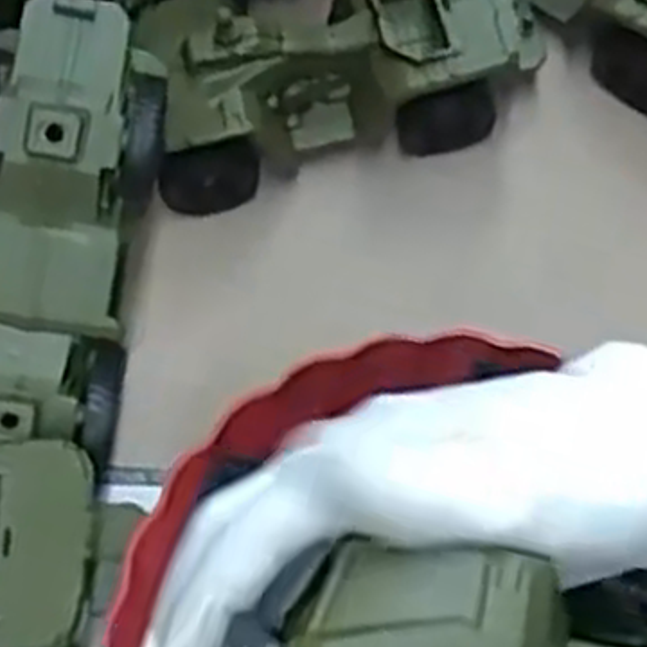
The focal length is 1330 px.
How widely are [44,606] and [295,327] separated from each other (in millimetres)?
213

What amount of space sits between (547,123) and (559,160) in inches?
0.78

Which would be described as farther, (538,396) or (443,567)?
(538,396)

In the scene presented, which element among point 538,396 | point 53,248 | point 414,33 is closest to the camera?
point 538,396

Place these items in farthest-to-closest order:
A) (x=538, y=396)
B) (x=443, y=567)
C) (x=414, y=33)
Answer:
(x=414, y=33) > (x=538, y=396) > (x=443, y=567)

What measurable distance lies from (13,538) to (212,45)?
21.6cm

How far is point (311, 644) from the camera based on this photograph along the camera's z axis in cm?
28.7

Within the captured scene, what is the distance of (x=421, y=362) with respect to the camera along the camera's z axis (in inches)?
21.04

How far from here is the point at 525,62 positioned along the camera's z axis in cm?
59.5

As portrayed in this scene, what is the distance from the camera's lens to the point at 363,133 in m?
0.617

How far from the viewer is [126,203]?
0.529 m

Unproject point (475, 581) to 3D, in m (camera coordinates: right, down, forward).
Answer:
(0.033, 0.055, 0.290)

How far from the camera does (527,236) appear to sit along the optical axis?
0.638 metres

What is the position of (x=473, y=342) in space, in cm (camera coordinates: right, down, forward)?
(6.0, 0.7, 53.5)

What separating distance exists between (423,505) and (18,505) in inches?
10.64

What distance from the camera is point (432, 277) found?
653 millimetres

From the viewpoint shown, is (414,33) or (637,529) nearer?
(637,529)

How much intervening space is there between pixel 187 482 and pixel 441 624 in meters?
0.250

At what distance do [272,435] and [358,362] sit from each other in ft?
0.149

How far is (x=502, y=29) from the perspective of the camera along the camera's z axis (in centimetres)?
57.0

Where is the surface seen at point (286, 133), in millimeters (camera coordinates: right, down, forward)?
(-17, -86, 601)

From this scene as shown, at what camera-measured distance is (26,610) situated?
0.500m

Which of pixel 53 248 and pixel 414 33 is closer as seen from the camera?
pixel 53 248
